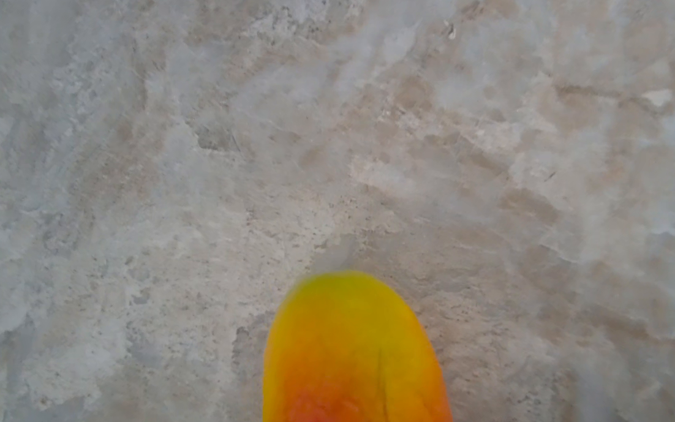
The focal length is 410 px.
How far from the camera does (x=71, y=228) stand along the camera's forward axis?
0.476ft

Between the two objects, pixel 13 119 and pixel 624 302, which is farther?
pixel 13 119

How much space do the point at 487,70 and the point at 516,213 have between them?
4.4 centimetres

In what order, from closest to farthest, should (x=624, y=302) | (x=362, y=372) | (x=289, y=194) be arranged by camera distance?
(x=362, y=372), (x=624, y=302), (x=289, y=194)

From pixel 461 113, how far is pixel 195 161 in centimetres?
8.5

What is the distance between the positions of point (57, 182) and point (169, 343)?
0.210 ft

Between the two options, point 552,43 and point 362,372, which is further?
point 552,43

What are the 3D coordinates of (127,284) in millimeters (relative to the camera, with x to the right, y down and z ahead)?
(-62, 22, 136)

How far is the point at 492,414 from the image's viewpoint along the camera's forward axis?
0.103 metres

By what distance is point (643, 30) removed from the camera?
11.8cm

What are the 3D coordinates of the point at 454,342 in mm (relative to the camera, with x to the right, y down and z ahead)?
(33, 35, 110)

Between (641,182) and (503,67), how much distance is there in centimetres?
5.2

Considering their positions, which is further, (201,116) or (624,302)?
(201,116)

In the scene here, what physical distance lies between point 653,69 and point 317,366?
0.125 m

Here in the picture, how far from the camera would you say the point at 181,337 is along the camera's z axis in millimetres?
128

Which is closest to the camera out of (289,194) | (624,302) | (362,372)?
(362,372)

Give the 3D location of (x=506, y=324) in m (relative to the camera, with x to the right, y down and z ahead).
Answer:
(0.047, 0.030, 0.108)

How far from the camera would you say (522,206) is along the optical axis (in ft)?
0.374

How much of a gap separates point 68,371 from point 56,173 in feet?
0.195

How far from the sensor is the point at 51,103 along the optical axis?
15.8 centimetres

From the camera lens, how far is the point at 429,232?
11.9 cm

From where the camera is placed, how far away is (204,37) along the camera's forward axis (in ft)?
0.495

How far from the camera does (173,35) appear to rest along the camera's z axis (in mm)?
154
